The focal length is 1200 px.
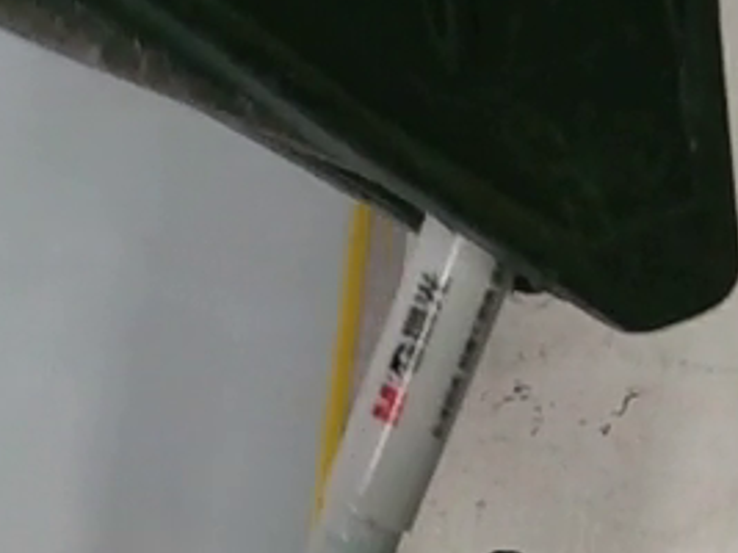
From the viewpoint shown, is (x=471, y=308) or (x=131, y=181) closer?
(x=471, y=308)

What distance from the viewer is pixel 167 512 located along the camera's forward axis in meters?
0.293

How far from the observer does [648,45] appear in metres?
0.108

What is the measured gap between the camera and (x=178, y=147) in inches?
12.14

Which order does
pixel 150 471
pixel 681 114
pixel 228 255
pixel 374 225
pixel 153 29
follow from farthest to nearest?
pixel 374 225 → pixel 228 255 → pixel 150 471 → pixel 681 114 → pixel 153 29

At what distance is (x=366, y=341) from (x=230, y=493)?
62 mm

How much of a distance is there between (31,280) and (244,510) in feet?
0.268

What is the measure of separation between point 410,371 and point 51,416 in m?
0.182

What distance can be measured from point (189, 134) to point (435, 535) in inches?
5.04

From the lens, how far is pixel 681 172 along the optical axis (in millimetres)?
112

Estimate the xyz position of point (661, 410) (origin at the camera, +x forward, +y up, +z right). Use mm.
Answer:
(326, -36, 76)

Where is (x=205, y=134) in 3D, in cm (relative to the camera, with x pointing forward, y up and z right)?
(31.4, 3.6, -4.3)

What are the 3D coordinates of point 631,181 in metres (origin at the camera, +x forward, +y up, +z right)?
(0.110, 0.008, 0.022)

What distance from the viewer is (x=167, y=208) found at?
304 mm

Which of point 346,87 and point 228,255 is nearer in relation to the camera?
point 346,87

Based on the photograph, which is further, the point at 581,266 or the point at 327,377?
the point at 327,377

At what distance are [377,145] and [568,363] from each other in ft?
0.808

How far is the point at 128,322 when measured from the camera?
0.293 m

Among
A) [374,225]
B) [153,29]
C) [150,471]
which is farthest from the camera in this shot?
[374,225]

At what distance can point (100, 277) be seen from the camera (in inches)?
11.44

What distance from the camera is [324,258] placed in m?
0.333

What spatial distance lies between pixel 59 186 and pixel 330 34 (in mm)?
204

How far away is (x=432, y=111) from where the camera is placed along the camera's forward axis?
101mm
